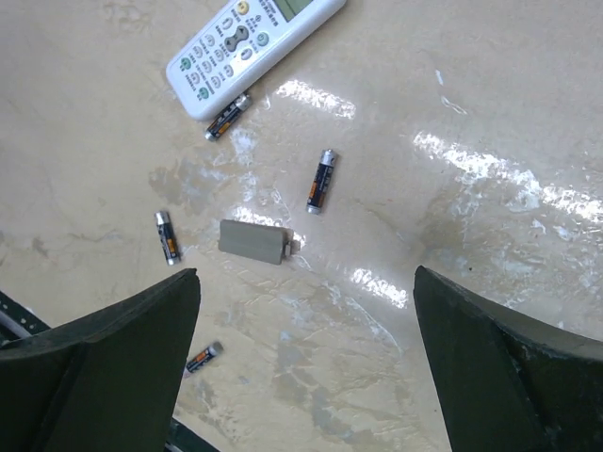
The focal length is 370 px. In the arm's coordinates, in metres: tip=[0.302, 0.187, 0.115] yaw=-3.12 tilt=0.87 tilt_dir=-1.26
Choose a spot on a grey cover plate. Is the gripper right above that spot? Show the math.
Grey cover plate: at (252, 241)
Going straight down, the gripper lands at: (358, 250)
Gap right in the image ≈ -0.077 m
Gap up in the image ≈ 0.005 m
Image right, in the arm's axes = (cos(yaw), sin(yaw)) = (cos(-3.12), sin(-3.12)) = (-1.000, -0.022)
Image up, in the arm's axes = (-sin(yaw), cos(yaw)) = (0.022, -1.000)
Move = gap right · image right + gap up · image up = -0.077 · (-1.000, -0.022) + 0.005 · (0.022, -1.000) = (0.077, -0.003) m
Goal = tip + move = (0.302, 0.187) + (0.077, -0.003) = (0.379, 0.184) m
Length of the move = √(0.077² + (-0.003)²) = 0.077 m
Lined up (within 0.02 m)? 0.077 ≥ 0.02, so no
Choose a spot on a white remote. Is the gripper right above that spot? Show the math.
White remote: at (250, 52)
Going straight down, the gripper lands at: (358, 250)
Gap right in the image ≈ -0.063 m
Gap up in the image ≈ 0.127 m
Image right, in the arm's axes = (cos(yaw), sin(yaw)) = (cos(-3.12), sin(-3.12)) = (-1.000, -0.022)
Image up, in the arm's axes = (-sin(yaw), cos(yaw)) = (0.022, -1.000)
Move = gap right · image right + gap up · image up = -0.063 · (-1.000, -0.022) + 0.127 · (0.022, -1.000) = (0.066, -0.126) m
Goal = tip + move = (0.302, 0.187) + (0.066, -0.126) = (0.368, 0.061) m
Length of the move = √(0.066² + (-0.126)²) = 0.142 m
Lined up (within 0.02 m)? 0.142 ≥ 0.02, so no
